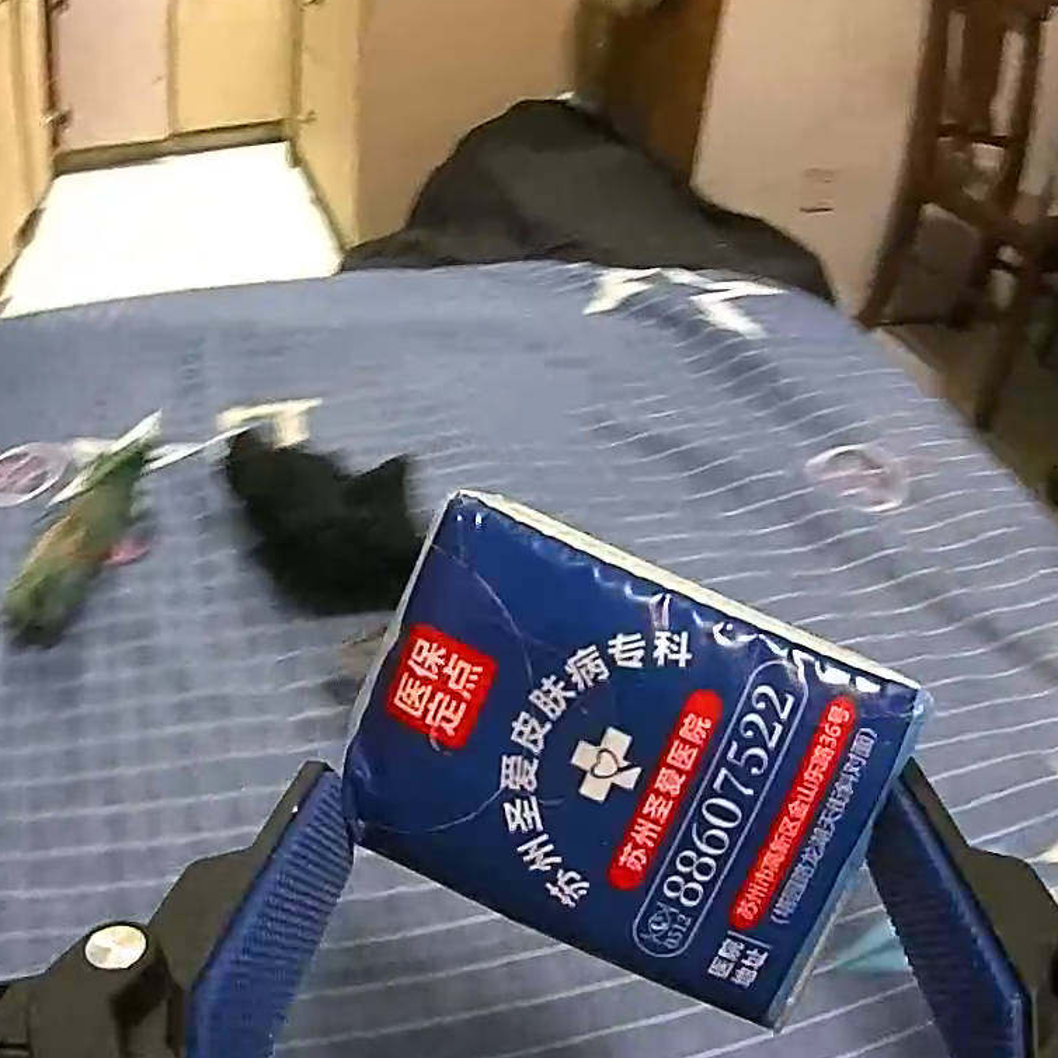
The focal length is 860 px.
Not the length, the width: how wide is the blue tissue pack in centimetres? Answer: 6.7 cm
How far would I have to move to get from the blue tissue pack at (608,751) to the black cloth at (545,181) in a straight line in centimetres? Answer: 136.5 cm
